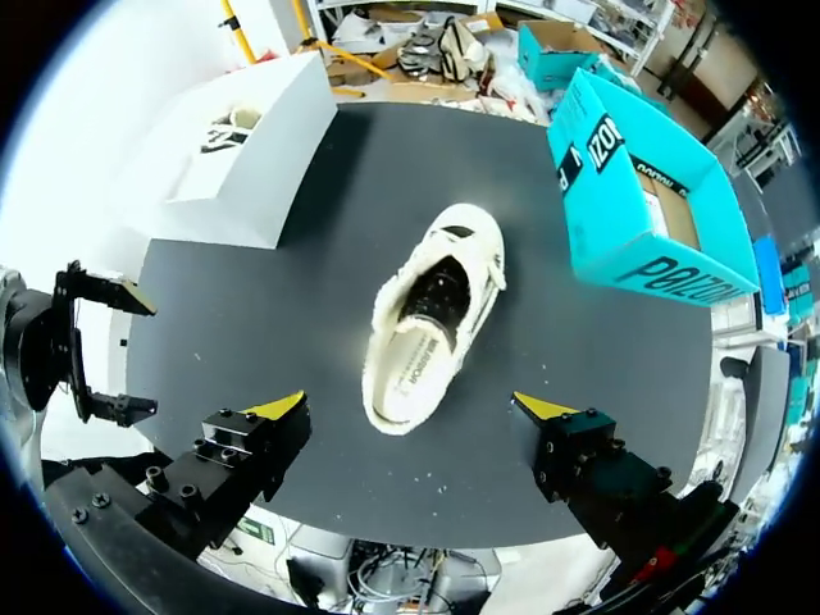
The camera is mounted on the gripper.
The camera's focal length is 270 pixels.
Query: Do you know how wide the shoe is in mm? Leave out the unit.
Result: 82
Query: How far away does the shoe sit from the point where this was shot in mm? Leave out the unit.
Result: 220
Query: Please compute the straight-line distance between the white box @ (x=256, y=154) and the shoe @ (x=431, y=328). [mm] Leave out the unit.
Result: 275
